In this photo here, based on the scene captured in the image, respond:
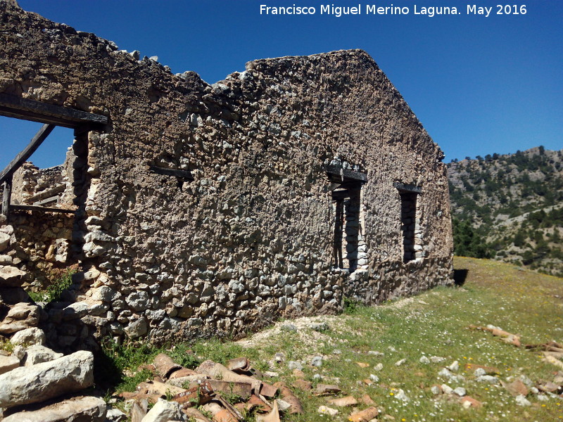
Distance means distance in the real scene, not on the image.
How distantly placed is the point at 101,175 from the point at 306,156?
3710 mm

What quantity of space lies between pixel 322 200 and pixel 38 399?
541 cm

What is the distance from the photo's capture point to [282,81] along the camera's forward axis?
6.57 meters

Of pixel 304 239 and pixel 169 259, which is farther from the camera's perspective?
pixel 304 239

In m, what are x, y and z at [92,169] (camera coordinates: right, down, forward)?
(-2.10, -0.47, 4.14)

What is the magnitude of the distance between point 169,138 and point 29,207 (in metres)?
3.95

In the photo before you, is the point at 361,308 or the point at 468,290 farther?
the point at 468,290

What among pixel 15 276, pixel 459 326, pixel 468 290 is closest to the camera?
pixel 15 276

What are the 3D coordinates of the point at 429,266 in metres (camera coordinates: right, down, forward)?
(4.34, 1.62, 10.90)

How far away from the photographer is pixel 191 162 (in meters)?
5.05

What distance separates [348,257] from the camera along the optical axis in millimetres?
8383

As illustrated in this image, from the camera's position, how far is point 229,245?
5430 millimetres

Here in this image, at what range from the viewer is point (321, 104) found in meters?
7.40

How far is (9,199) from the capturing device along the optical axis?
21.4 ft

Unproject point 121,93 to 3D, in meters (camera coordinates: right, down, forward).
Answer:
(-1.90, -1.40, 4.43)

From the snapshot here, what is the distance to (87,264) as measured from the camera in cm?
421

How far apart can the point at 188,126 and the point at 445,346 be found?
5.16 metres

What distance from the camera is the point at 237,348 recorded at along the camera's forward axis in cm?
489

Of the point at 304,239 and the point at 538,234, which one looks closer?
the point at 304,239

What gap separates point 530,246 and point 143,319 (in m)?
38.6

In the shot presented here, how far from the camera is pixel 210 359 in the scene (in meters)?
4.34

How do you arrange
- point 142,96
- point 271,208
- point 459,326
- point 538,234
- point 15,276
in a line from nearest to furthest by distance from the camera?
1. point 15,276
2. point 142,96
3. point 271,208
4. point 459,326
5. point 538,234

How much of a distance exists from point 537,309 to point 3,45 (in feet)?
37.7
